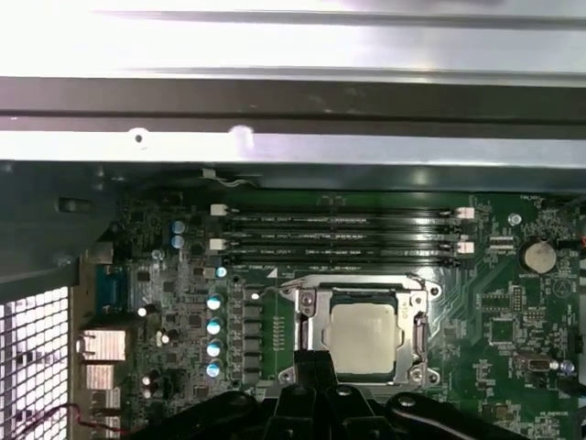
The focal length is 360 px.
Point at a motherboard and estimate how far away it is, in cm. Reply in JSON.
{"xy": [440, 295], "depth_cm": 23.1}
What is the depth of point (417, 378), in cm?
22.5
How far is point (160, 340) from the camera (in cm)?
22.1
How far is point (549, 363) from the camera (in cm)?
21.9
